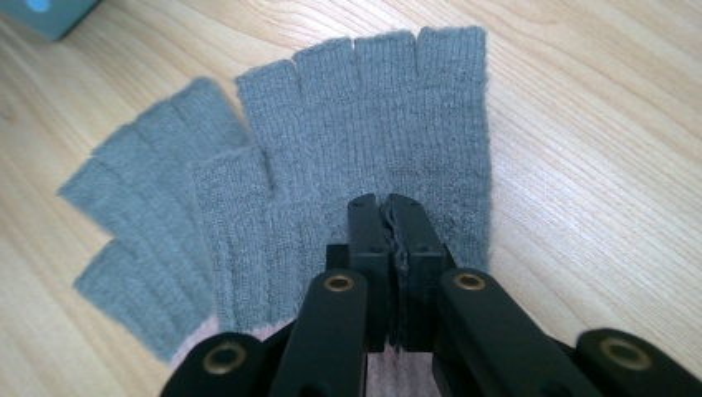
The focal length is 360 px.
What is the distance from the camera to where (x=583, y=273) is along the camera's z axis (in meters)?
0.155

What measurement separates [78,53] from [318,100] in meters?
0.173

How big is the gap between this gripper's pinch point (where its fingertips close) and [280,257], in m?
0.033

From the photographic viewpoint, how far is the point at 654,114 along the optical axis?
16.6 cm

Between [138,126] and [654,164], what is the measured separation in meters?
0.245

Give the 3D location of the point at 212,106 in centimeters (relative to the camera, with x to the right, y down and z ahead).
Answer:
(-6.9, -4.6, 18.1)

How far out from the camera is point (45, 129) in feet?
0.636

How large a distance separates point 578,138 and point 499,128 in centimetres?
3.6

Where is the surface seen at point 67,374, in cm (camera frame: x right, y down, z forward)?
(-13.2, 8.3, 16.7)

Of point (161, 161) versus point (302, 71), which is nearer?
point (302, 71)

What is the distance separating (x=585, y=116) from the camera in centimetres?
16.9

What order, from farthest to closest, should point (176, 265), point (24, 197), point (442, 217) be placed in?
point (24, 197) → point (176, 265) → point (442, 217)

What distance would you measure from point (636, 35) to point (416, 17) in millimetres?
107

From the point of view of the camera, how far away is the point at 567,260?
0.157 m

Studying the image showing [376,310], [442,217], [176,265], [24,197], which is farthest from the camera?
[24,197]

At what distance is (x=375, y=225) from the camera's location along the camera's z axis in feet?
0.283

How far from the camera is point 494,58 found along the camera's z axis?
0.178m

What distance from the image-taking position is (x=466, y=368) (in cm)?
6.1

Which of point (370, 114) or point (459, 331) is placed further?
point (370, 114)

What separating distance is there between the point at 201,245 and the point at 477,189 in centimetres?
12.3

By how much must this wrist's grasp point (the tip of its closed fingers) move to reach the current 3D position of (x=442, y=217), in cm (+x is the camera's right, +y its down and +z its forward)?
(2.2, 0.0, 0.7)

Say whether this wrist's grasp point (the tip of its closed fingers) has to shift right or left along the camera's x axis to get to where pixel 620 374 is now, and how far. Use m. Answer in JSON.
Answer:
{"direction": "right", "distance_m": 0.028}

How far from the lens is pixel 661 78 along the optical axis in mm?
169

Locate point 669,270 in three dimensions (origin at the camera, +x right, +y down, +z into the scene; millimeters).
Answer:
(136, 31, 153)

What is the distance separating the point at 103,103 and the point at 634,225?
0.270 metres

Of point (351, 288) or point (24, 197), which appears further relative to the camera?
point (24, 197)

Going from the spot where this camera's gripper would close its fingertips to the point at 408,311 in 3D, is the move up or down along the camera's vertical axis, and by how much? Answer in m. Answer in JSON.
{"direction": "down", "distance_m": 0.017}
